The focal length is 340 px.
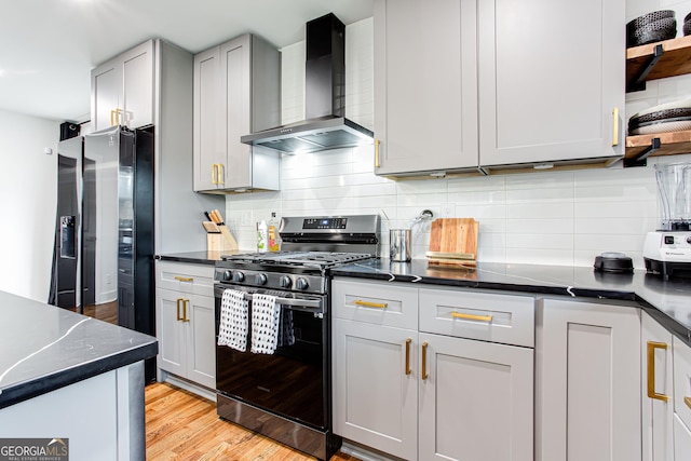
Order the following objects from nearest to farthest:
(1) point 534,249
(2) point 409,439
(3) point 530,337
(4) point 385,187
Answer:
(3) point 530,337 → (2) point 409,439 → (1) point 534,249 → (4) point 385,187

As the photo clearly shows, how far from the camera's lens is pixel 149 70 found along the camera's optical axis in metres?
2.66

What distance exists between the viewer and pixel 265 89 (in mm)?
2674

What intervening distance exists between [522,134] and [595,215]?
0.57m

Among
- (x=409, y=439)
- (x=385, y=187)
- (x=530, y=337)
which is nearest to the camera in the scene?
(x=530, y=337)

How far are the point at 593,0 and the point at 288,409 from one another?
2404mm

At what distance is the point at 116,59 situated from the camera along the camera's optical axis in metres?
2.92

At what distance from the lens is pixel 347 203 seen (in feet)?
8.01

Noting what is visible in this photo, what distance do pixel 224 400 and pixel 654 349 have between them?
2101 mm

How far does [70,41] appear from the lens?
2.67 metres

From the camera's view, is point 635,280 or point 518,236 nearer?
point 635,280

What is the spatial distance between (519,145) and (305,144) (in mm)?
1385

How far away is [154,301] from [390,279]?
2.00 m

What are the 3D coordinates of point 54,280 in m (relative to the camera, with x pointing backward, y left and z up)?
(-3.76, 3.22, -0.55)

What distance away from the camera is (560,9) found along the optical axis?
1.51 m

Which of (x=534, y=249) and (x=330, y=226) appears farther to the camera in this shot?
(x=330, y=226)

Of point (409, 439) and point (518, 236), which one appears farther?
point (518, 236)

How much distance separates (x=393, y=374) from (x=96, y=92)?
11.6 ft

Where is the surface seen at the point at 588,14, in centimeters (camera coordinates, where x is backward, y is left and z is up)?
(-146, -105, 93)

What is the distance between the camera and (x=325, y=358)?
171 centimetres

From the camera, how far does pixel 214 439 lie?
191 cm

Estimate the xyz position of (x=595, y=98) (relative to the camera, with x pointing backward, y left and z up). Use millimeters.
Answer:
(-1463, -1076, 567)

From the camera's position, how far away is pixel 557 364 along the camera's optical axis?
1243 mm
